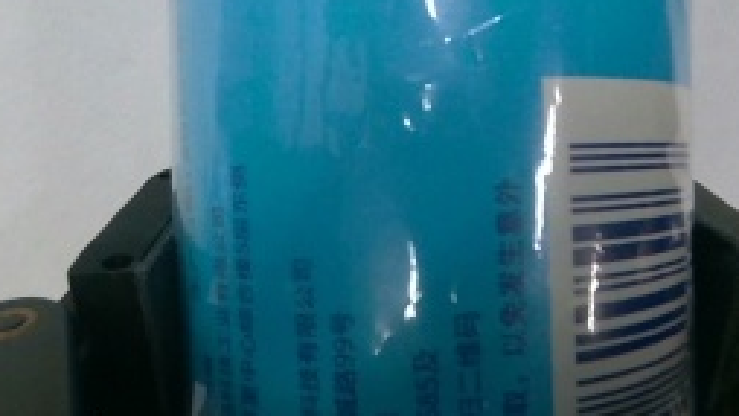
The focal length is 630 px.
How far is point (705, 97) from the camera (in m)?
0.112
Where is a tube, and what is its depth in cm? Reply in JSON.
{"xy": [400, 205], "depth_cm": 6.4}
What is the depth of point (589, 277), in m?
0.066
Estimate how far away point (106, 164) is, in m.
0.103
